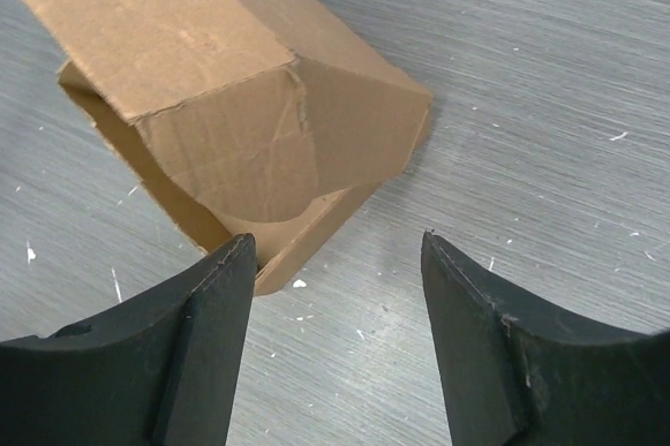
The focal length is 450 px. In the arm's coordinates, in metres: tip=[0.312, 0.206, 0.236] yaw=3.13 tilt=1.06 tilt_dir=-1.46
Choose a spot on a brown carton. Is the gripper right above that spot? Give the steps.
Brown carton: pixel (256, 116)
Where the gripper would land: (398, 256)
Error right in the picture ≈ -0.018 m
Error up in the picture ≈ 0.036 m
Picture right, in the arm's axes = (cos(yaw), sin(yaw)) = (cos(3.13), sin(3.13)) = (-1.000, 0.012)
Picture up, in the arm's axes = (-sin(yaw), cos(yaw)) = (-0.012, -1.000)
Move = error right * picture right + error up * picture up = -0.018 * (-1.000, 0.012) + 0.036 * (-0.012, -1.000) = (0.018, -0.036) m
Target = tip + move = (0.312, 0.206) + (0.018, -0.036) = (0.330, 0.170) m
Length of the move = sqrt(0.018^2 + (-0.036)^2) = 0.040 m
Lined up (within 0.02 m)? 0.040 >= 0.02, so no
